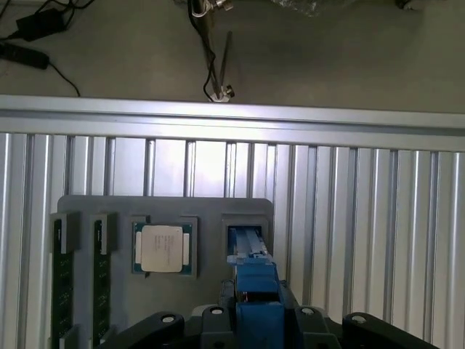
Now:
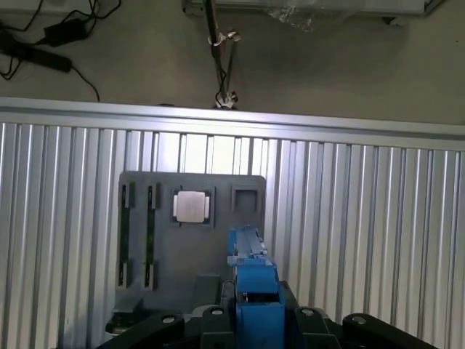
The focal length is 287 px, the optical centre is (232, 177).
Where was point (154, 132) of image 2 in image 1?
[108, 138]
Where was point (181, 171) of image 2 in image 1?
[149, 193]
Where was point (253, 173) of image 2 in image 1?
[254, 194]
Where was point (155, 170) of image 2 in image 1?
[110, 193]
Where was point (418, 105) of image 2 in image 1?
[436, 99]
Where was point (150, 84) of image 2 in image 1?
[137, 81]
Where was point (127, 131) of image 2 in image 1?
[69, 136]
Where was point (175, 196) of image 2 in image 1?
[138, 233]
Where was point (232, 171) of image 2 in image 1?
[224, 193]
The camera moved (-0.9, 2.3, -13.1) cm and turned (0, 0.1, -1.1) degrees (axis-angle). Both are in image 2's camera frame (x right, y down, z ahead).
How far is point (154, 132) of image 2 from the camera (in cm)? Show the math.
Same point in image 1: (108, 138)
Lens distortion: small
Without the rotation = (108, 138) rotated by (0, -0.1, 1.1) degrees = (108, 136)
Parallax in x = 108 − 154 = -46 px
Pixels from centre = 108 − 232 = -124 px
Depth = (focal length × move right − pixels from centre × move ahead) ÷ parallax = (287 × (-0.9) − (-124) × (-13.1)) ÷ (-46) = (-258.3 − 1624.4) ÷ (-46) = -1882.7 ÷ (-46) = 40.9 cm
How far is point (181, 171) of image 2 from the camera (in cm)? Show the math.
Same point in image 1: (149, 193)
Lens distortion: small
Without the rotation = (149, 193) rotated by (0, -0.1, 1.1) degrees = (148, 191)
Parallax in x = 148 − 181 = -33 px
Pixels from centre = 148 − 232 = -84 px
Depth = (focal length × move right − pixels from centre × move ahead) ÷ parallax = (287 × (-0.9) − (-84) × (-13.1)) ÷ (-33) = (-258.3 − 1100.4) ÷ (-33) = -1358.7 ÷ (-33) = 41.2 cm
